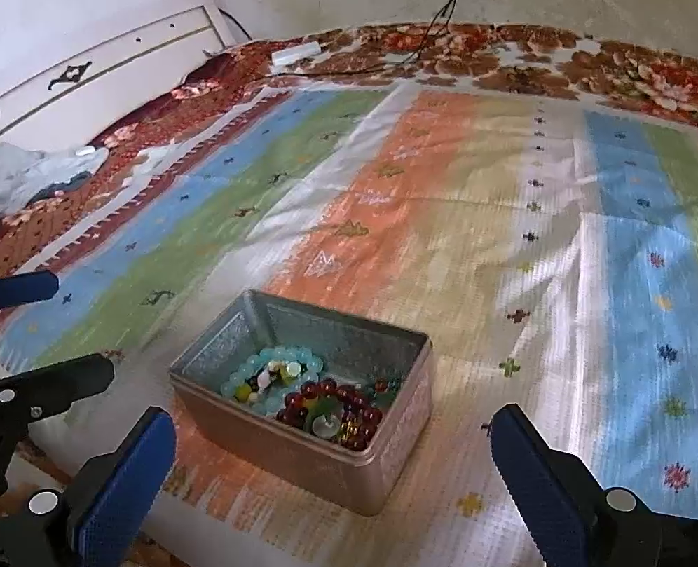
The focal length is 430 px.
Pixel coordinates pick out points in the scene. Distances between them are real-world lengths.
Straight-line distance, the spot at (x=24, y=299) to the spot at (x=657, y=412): 41.7 centimetres.
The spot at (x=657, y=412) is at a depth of 24.1 centimetres.
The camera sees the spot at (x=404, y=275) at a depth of 39.3 centimetres.
